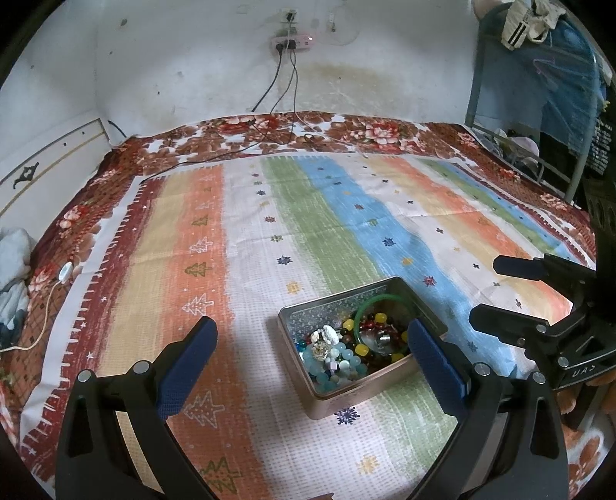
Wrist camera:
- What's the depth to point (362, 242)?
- 40.6 cm.
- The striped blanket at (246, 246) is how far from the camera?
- 37.8 cm.
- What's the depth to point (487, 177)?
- 84.5 cm.
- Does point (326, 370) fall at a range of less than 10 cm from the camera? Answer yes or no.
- No.
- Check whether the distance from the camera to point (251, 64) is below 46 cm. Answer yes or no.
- No.
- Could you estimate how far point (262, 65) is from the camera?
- 81.3 cm.
